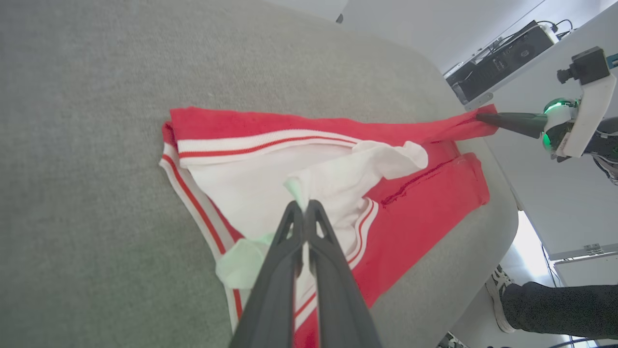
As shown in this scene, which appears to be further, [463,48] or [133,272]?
[463,48]

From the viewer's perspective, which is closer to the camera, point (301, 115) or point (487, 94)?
point (301, 115)

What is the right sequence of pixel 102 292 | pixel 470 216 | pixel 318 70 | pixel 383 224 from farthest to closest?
pixel 470 216 > pixel 318 70 > pixel 383 224 > pixel 102 292

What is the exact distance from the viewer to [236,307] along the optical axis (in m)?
0.154

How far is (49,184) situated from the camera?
0.410ft

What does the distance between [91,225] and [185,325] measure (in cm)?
7.9

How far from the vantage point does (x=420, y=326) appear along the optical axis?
0.237m

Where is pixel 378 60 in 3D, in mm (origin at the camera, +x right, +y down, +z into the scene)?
(115, -207, 394)

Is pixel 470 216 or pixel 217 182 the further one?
pixel 470 216

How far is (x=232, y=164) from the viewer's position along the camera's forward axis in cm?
17.6

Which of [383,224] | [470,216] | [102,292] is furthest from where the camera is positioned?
[470,216]

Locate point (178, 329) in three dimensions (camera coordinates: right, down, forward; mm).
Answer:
(-77, 86, 134)

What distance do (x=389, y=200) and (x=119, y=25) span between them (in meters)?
0.294

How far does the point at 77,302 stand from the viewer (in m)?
0.115

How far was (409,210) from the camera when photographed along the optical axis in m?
0.268

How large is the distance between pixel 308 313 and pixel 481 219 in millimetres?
367

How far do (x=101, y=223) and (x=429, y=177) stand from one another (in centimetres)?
33.4

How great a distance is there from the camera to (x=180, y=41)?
0.206 m

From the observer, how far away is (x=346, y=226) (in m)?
0.198

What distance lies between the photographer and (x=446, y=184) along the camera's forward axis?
0.333 meters

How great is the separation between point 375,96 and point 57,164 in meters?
0.333

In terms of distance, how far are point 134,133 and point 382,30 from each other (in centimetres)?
93.0

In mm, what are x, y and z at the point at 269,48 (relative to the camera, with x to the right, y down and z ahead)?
(-46, -152, 263)
